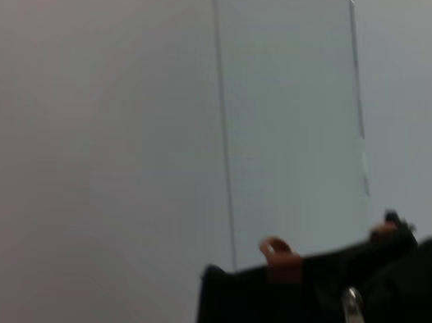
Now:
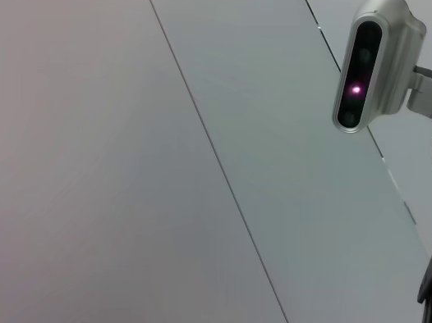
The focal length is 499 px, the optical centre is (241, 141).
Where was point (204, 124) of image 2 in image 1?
[216, 38]
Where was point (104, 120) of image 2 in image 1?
[130, 1]
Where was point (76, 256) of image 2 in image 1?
[73, 110]
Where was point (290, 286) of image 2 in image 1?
[244, 206]
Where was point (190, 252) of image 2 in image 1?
[169, 145]
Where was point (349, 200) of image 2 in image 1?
[319, 154]
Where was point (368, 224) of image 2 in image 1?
[328, 180]
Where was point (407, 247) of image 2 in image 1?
[354, 213]
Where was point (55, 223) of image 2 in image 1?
[63, 75]
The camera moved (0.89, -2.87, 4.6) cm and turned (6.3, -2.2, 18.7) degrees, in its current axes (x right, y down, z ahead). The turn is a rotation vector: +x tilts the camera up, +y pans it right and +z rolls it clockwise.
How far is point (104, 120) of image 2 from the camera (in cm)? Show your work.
In image 1: (130, 1)
Lens distortion: small
Without the rotation = (130, 1) rotated by (-6.3, 2.2, -18.7) degrees = (123, 97)
Shift in y = 97 - 120 = -23 px
Pixels from centre = 97 - 141 = -44 px
Depth = (focal length × move down - pixels from centre × move ahead) / shift = (499 × (-2.87) - (-44) × 4.6) / (-23) = (-1432.13 - (-202.4)) / (-23) = -1229.73 / (-23) = 53.5 cm
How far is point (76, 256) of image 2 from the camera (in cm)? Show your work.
In image 1: (73, 110)
Lens distortion: small
Without the rotation = (73, 110) rotated by (-6.3, 2.2, -18.7) degrees = (101, 216)
Shift in y = 216 - 256 = -40 px
Pixels from centre = 216 - 141 = 75 px
Depth = (focal length × move down - pixels from centre × move ahead) / shift = (499 × (-2.87) - 75 × 4.6) / (-40) = (-1432.13 - 345) / (-40) = -1777.13 / (-40) = 44.4 cm
